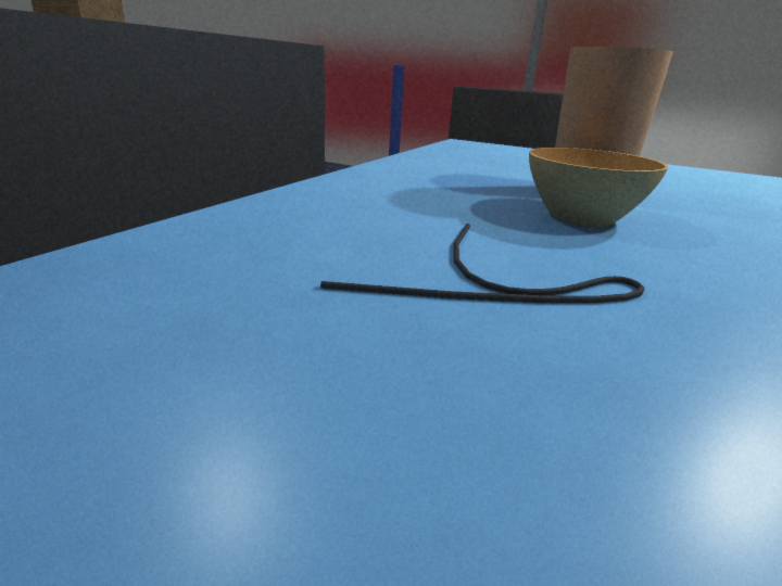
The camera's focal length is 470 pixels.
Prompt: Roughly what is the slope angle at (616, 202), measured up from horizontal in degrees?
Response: 60

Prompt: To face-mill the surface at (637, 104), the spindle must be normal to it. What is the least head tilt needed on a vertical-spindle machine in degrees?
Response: 88

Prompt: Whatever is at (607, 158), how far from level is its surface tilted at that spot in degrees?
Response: 77

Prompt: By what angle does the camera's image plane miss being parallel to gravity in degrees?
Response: 26

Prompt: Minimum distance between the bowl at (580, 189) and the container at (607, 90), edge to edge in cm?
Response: 1

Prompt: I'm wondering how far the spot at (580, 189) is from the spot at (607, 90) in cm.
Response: 13

